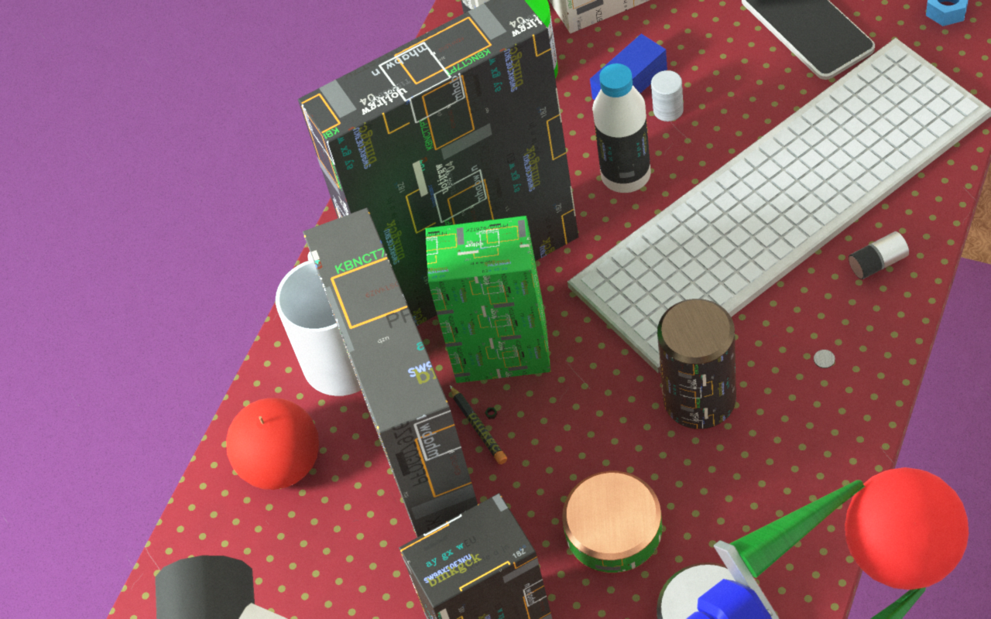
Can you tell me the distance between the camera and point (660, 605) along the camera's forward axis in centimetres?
148.6

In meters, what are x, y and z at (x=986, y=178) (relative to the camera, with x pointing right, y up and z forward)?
(0.700, 0.187, 2.546)

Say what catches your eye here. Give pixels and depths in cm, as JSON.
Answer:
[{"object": "can", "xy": [697, 363], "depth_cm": 151.1}]

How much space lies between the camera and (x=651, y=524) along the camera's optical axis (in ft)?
5.01

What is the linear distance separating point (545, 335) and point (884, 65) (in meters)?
0.46

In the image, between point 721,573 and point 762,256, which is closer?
point 721,573

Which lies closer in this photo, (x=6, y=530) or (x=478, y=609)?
(x=478, y=609)

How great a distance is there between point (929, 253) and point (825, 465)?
0.25 metres

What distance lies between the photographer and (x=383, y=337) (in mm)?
1355

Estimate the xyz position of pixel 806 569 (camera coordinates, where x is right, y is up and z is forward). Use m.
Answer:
(0.265, -0.222, 1.525)

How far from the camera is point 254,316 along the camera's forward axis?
2.83 metres

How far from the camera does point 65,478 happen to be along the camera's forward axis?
8.881 feet

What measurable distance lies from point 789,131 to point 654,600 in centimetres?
50.6

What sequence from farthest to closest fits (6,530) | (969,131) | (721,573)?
(6,530) > (969,131) > (721,573)

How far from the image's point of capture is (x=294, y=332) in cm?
159.7

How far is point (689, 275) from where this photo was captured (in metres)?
1.68

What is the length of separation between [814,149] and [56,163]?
1682mm

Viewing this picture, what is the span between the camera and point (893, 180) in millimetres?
1715
